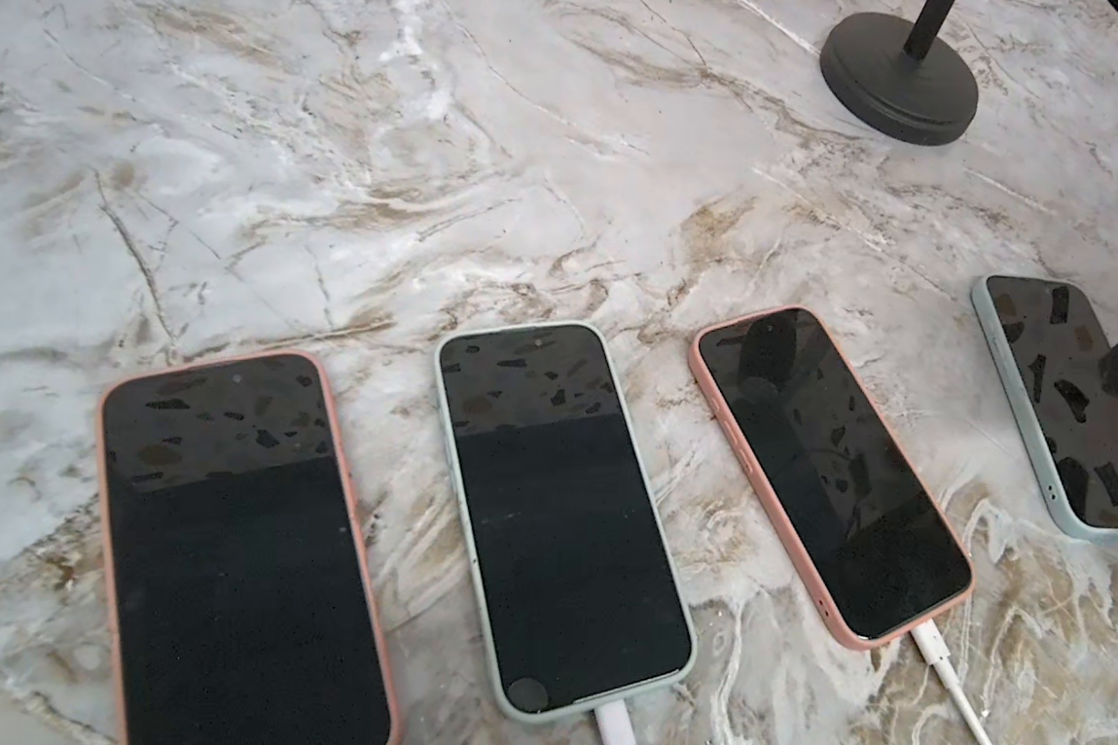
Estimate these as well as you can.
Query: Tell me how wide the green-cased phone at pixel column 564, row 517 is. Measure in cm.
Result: About 7.1 centimeters.
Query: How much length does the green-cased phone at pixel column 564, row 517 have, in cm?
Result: Roughly 14.5 centimeters at its longest.
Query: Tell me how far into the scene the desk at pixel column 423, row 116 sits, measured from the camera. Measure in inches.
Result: It's roughly 13.2 inches from the lens.
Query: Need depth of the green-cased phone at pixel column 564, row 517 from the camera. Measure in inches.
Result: I'd say 9.7 inches.
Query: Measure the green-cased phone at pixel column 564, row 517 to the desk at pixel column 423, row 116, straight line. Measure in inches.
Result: About 8.8 inches, straight-line.
